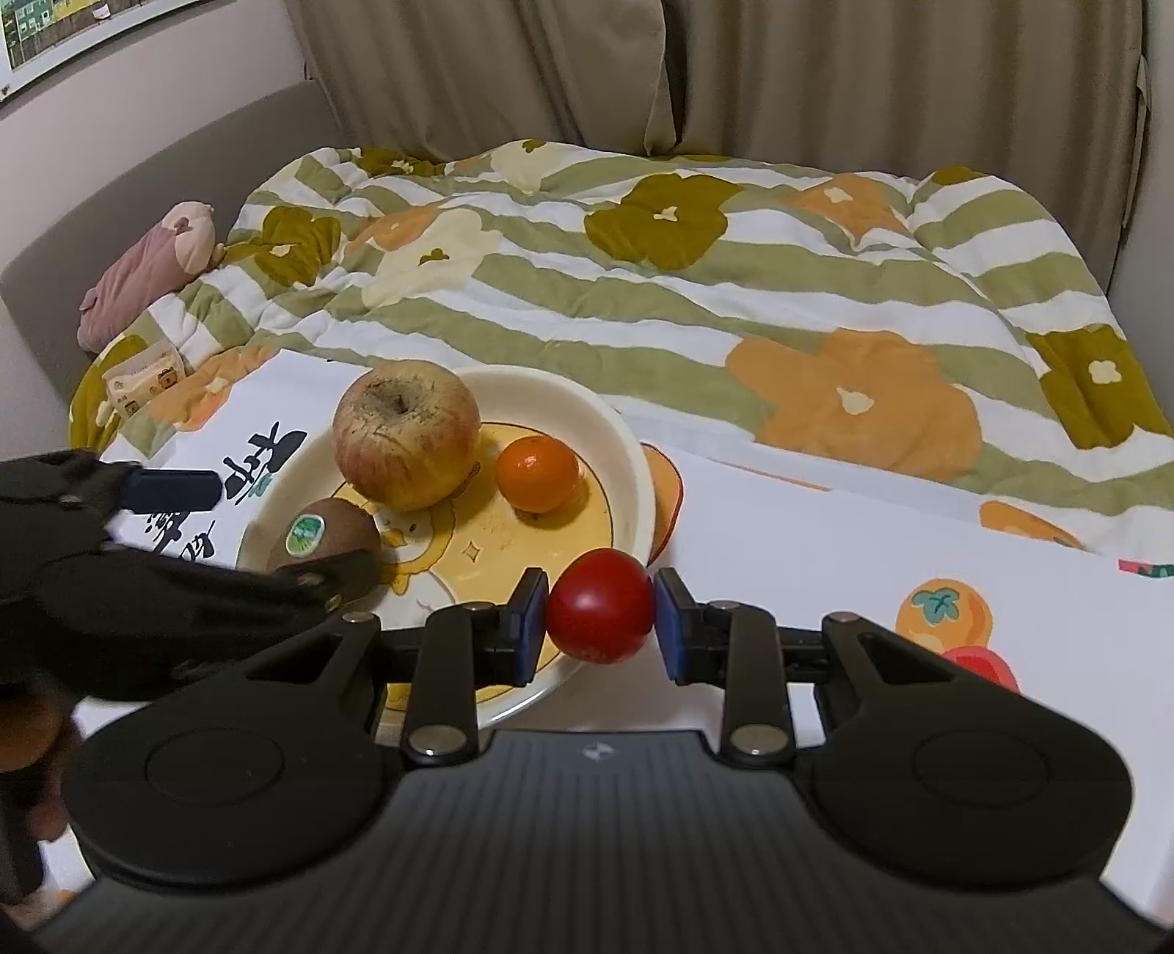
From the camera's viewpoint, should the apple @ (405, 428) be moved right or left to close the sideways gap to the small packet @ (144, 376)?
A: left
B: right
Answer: A
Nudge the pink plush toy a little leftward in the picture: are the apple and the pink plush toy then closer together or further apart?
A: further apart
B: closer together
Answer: A
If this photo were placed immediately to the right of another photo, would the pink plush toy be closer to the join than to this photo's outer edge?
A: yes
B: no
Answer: A
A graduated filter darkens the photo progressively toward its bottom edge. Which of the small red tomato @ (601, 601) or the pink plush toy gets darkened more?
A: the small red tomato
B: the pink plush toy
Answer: A
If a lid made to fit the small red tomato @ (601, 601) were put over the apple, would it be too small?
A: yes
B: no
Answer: A
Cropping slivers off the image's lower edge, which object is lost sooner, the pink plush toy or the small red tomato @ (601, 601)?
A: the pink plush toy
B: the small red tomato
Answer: B
